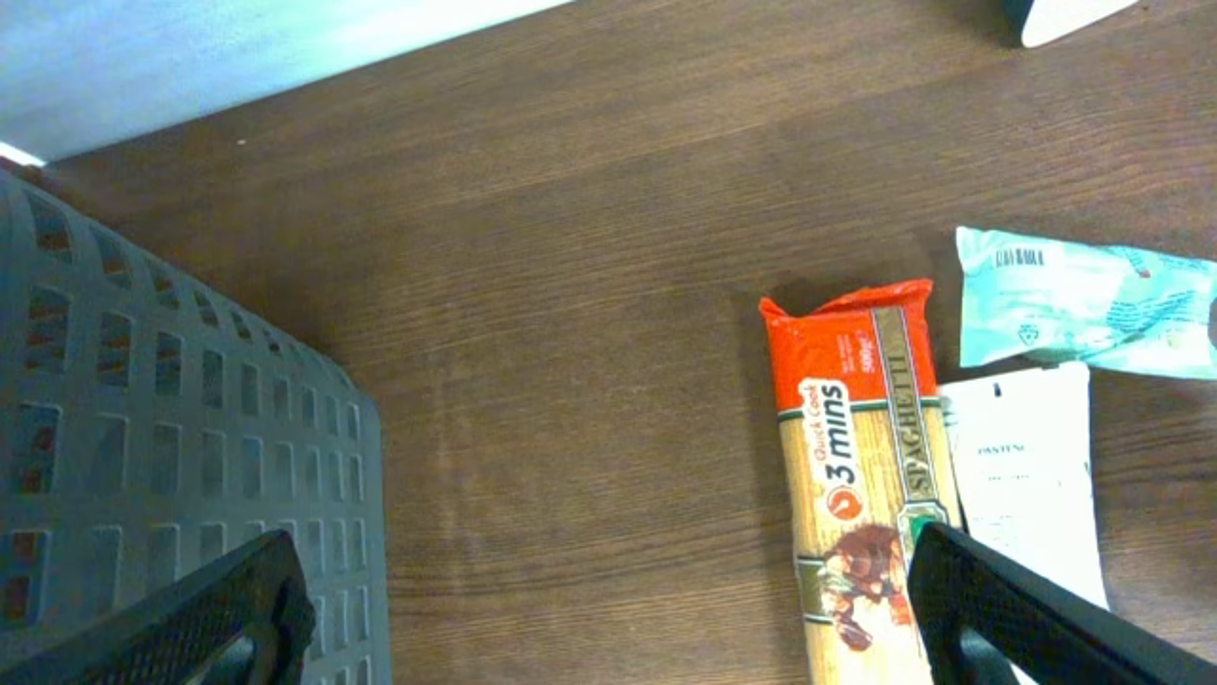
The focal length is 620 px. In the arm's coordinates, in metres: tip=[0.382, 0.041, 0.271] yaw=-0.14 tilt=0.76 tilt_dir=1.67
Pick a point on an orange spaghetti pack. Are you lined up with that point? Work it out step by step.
Orange spaghetti pack: pixel (860, 411)
Going straight down, the gripper lands at: (712, 533)
Gap right in the image ~ 0.081 m
Gap up in the image ~ 0.063 m
Image right, in the arm's axes = (cos(yaw), sin(yaw)) = (cos(-0.14), sin(-0.14)) = (0.990, -0.140)
Image up, in the arm's axes = (-sin(yaw), cos(yaw)) = (0.140, 0.990)
Move = gap right * image right + gap up * image up = 0.081 * (0.990, -0.140) + 0.063 * (0.140, 0.990) = (0.089, 0.051) m
Goal = tip + move = (0.382, 0.041) + (0.089, 0.051) = (0.471, 0.092) m
Distance to move = sqrt(0.089**2 + 0.051**2) = 0.103 m
Lined up (within 0.02 m)? 0.103 >= 0.02, so no
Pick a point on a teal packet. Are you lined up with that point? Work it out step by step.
Teal packet: pixel (1105, 307)
Going straight down, the gripper lands at: (712, 533)
Gap right in the image ~ 0.207 m
Gap up in the image ~ 0.114 m
Image right, in the arm's axes = (cos(yaw), sin(yaw)) = (cos(-0.14), sin(-0.14)) = (0.990, -0.140)
Image up, in the arm's axes = (-sin(yaw), cos(yaw)) = (0.140, 0.990)
Move = gap right * image right + gap up * image up = 0.207 * (0.990, -0.140) + 0.114 * (0.140, 0.990) = (0.221, 0.084) m
Goal = tip + move = (0.382, 0.041) + (0.221, 0.084) = (0.603, 0.125) m
Distance to move = sqrt(0.221**2 + 0.084**2) = 0.236 m
Lined up (within 0.02 m)? 0.236 >= 0.02, so no
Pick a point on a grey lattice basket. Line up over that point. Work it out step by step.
Grey lattice basket: pixel (193, 430)
Going straight down, the gripper lands at: (712, 533)
Gap right in the image ~ -0.182 m
Gap up in the image ~ 0.037 m
Image right, in the arm's axes = (cos(yaw), sin(yaw)) = (cos(-0.14), sin(-0.14)) = (0.990, -0.140)
Image up, in the arm's axes = (-sin(yaw), cos(yaw)) = (0.140, 0.990)
Move = gap right * image right + gap up * image up = -0.182 * (0.990, -0.140) + 0.037 * (0.140, 0.990) = (-0.175, 0.062) m
Goal = tip + move = (0.382, 0.041) + (-0.175, 0.062) = (0.207, 0.103) m
Distance to move = sqrt((-0.175)**2 + 0.062**2) = 0.186 m
Already lined up (within 0.02 m)? 0.186 >= 0.02, so no
